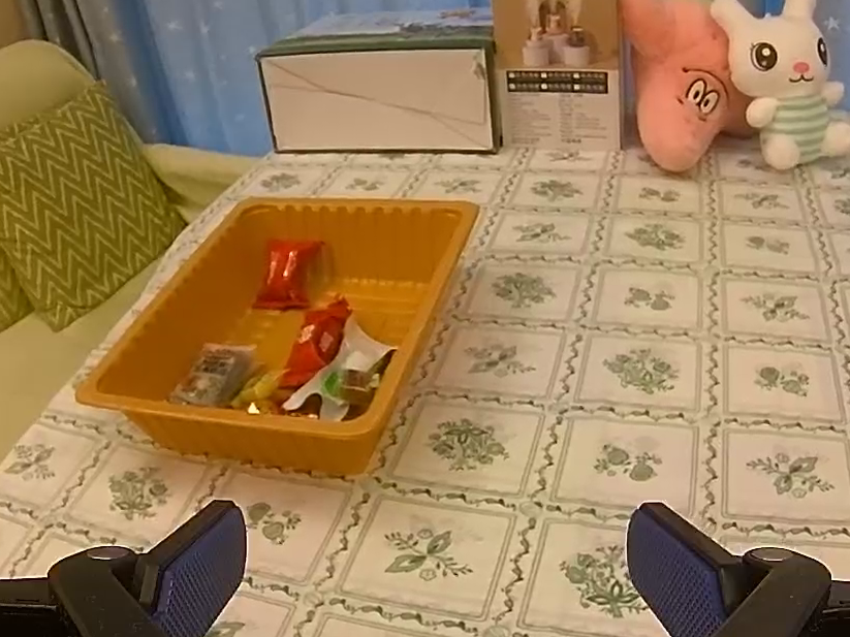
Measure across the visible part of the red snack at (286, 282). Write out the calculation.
Physical size: about 5.8 cm
Endpoints: (281, 309), (296, 240)
Apparent size = sqrt((296 - 281)^2 + (309 - 240)^2) = 71 px
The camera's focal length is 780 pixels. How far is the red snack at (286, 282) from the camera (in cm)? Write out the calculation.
Depth = focal length * physical size / apparent size = 780 * 5.8 / 71 = 63.7 cm
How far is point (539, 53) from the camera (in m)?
0.78
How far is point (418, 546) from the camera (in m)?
0.42
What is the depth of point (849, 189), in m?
0.69
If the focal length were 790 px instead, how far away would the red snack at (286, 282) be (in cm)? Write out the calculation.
Depth = focal length * physical size / apparent size = 790 * 5.8 / 71 = 64.5 cm
